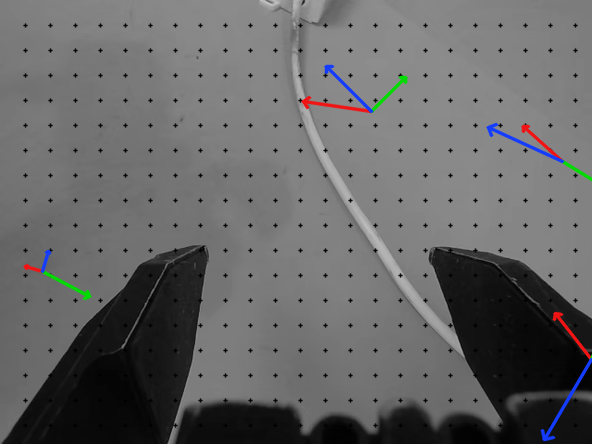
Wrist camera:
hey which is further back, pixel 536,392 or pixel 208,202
pixel 208,202
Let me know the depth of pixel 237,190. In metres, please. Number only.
0.215
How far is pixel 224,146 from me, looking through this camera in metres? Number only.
0.226
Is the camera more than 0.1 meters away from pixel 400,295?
yep
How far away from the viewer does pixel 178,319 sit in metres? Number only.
0.079
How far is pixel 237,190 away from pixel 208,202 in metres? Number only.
0.019
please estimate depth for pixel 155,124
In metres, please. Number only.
0.218
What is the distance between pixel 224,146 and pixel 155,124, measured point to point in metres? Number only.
0.042
